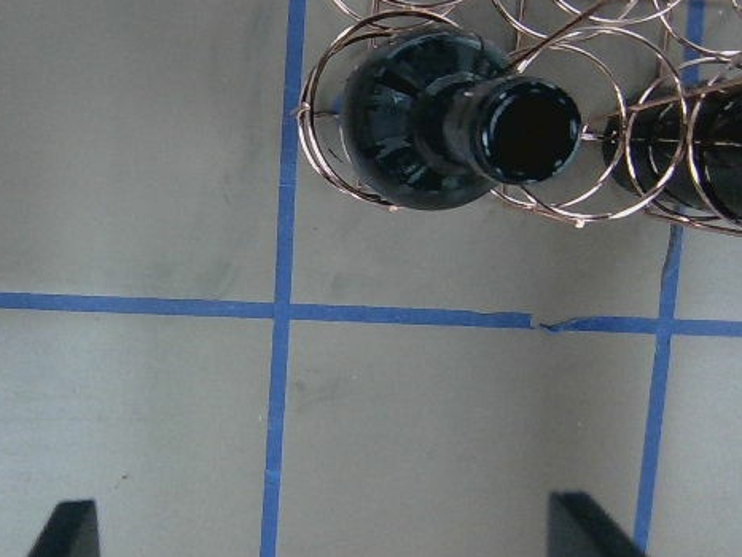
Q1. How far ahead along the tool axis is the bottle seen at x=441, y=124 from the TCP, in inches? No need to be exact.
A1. 3 in

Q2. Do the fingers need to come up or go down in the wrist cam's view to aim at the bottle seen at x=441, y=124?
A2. up

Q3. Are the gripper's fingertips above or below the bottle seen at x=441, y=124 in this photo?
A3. below

